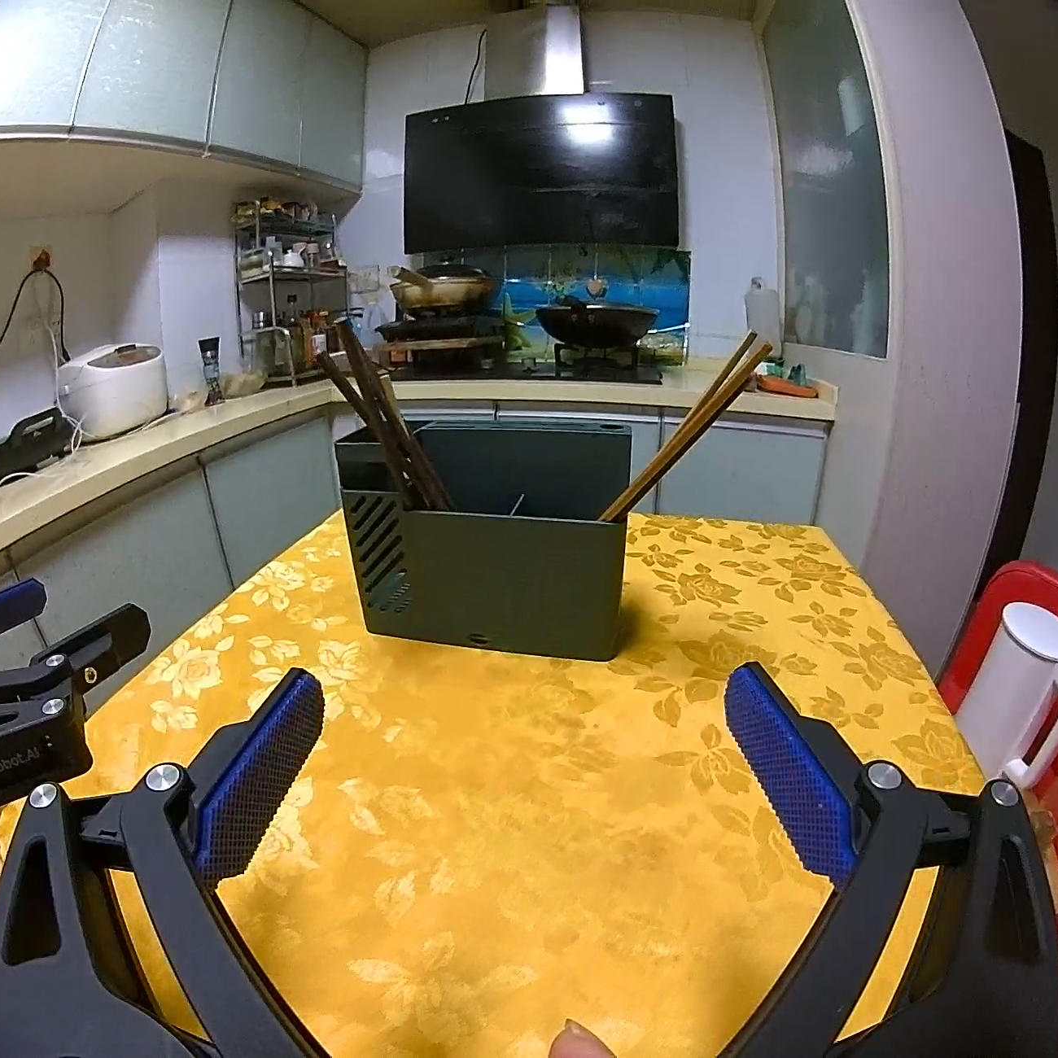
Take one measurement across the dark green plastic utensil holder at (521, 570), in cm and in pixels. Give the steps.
Real size ≈ 17.3 cm
Edge pixels: (471, 645), (484, 420)
Size in pixels = sqrt((484 - 471)^2 + (645 - 420)^2) = 225 px
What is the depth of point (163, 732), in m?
0.275
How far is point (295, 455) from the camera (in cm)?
107.7
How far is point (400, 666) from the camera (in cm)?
36.6
